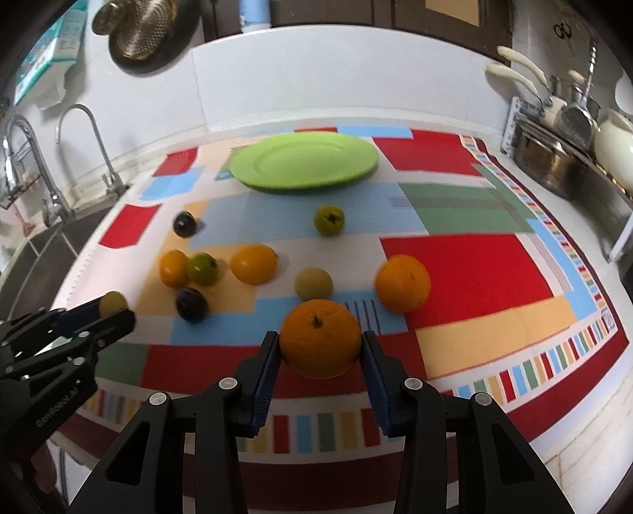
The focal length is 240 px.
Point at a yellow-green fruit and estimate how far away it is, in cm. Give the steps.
Location: (313, 282)
Opposite edges: (294, 285), (332, 281)
Size in the image = √((332 − 294)² + (285 − 281)²) = 38 px
Real size ≈ 2.7 cm
Depth = focal length × real size / size in the image = 240 × 2.7 / 38 = 17.1 cm
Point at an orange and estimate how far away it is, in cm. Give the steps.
Location: (319, 336)
Opposite edges: (279, 339), (360, 339)
Size in the image = 360 − 279 = 81 px
Real size ≈ 3.6 cm
Depth = focal length × real size / size in the image = 240 × 3.6 / 81 = 10.7 cm
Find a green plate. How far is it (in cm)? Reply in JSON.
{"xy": [302, 159], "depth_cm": 34.7}
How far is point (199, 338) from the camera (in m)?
0.164
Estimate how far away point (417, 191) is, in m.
0.287
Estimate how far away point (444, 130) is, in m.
0.425
